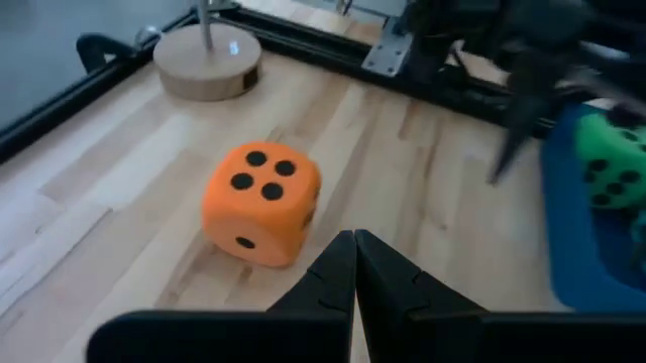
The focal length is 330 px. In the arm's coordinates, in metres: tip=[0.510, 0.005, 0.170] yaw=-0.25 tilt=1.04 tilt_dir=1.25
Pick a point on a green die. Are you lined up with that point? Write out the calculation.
Green die: pixel (611, 146)
Going straight down, the gripper lands at: (311, 359)
Error right in the image ≈ 0.296 m
Error up in the image ≈ 0.186 m
Image right, in the arm's axes = (cos(yaw), sin(yaw)) = (cos(-0.25), sin(-0.25)) = (0.969, -0.247)
Image up, in the arm's axes = (-sin(yaw), cos(yaw)) = (0.247, 0.969)
Move = error right × image right + error up × image up = 0.296 × (0.969, -0.247) + 0.186 × (0.247, 0.969) = (0.333, 0.107) m
Target = tip + move = (0.510, 0.005) + (0.333, 0.107) = (0.843, 0.112) m
Distance to move = √(0.333² + 0.107²) = 0.350 m
Lined up (within 0.02 m)? 0.350 ≥ 0.02, so no
